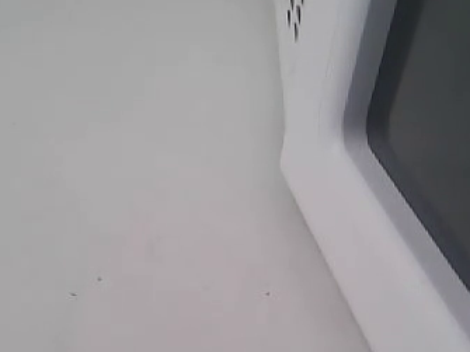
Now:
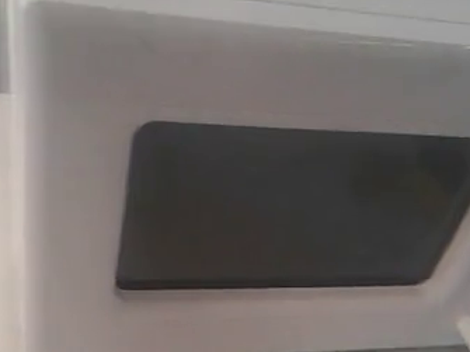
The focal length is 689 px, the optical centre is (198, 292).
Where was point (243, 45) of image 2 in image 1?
out of view
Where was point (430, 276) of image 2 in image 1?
out of view
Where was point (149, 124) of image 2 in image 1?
out of view
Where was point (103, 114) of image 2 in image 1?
out of view
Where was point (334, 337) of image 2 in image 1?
out of view
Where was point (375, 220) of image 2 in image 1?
out of view
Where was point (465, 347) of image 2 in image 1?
out of view
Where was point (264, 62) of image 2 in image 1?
out of view
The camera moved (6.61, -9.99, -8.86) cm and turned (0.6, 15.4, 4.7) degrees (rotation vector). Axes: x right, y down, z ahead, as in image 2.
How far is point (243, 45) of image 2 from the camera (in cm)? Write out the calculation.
In image 1: out of view, so can't triangulate
Estimated depth: about 33.5 cm
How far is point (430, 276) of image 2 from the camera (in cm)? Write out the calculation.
In image 1: out of view, so can't triangulate
Estimated depth: about 52.2 cm
